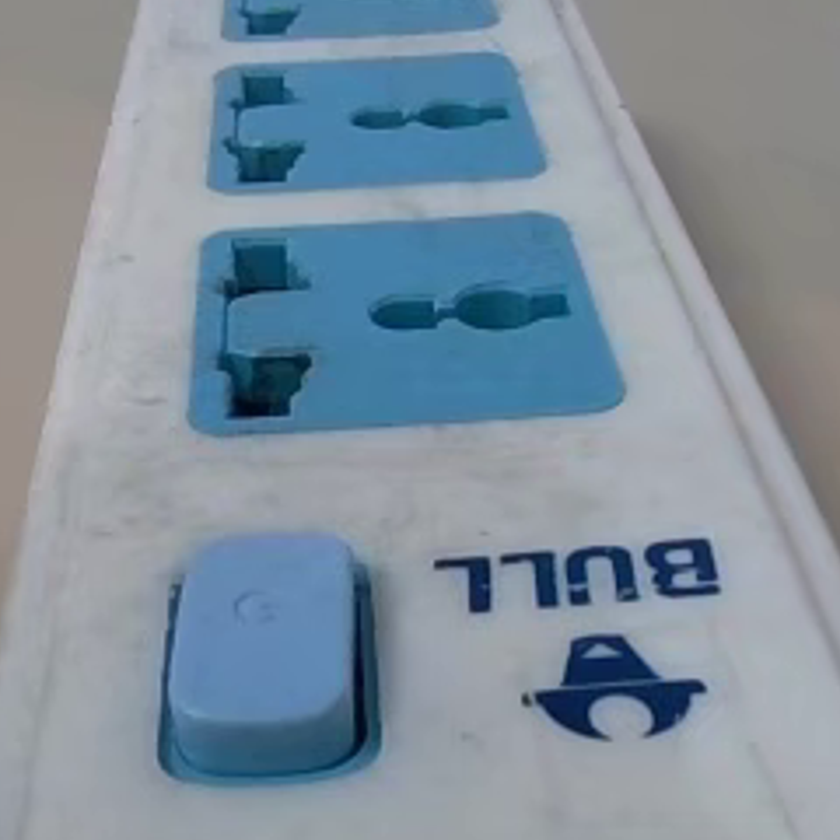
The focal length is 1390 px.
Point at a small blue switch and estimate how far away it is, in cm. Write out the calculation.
Location: (260, 666)
Edge pixels: (171, 659), (360, 651)
Apparent span = √((360 − 171)² + (659 − 651)²) = 189 px
Real span ≈ 1.1 cm
Distance from the camera = focal length × real span ÷ apparent span = 1390 × 1.1 ÷ 189 = 8.1 cm
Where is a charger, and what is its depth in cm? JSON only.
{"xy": [463, 813], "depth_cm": 7.6}
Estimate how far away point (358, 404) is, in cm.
10.5
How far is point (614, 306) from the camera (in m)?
0.11
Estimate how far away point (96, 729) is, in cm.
8.1
